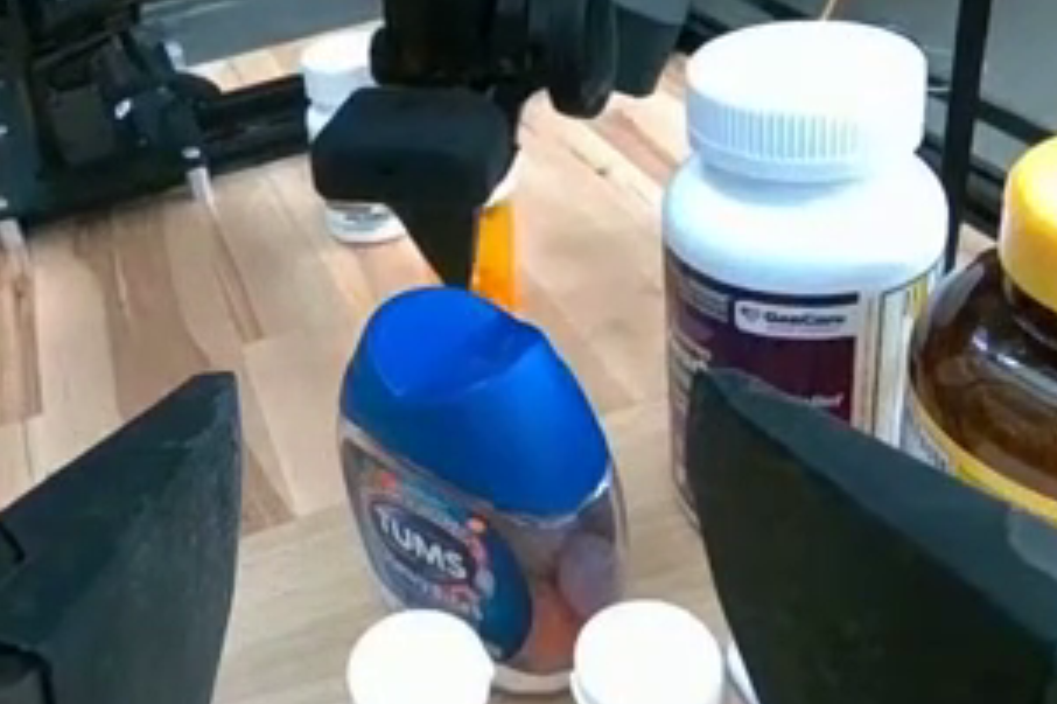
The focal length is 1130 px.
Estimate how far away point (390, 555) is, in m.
0.258
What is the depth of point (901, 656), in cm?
7.1
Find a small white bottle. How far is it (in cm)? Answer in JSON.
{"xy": [334, 61], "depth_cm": 52.3}
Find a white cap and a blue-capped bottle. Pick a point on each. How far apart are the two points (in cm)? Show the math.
White cap: pixel (810, 92), depth ~ 23.8 cm
Blue-capped bottle: pixel (474, 450), depth ~ 23.1 cm
Difference in the image plane ~ 10.3 cm
Depth difference = 23.8 - 23.1 = 0.7 cm
Distance = sqrt(difference in the image plane**2 + depth difference**2) = sqrt(10.3**2 + 0.7**2) = 10.3 cm
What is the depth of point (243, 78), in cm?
74.4
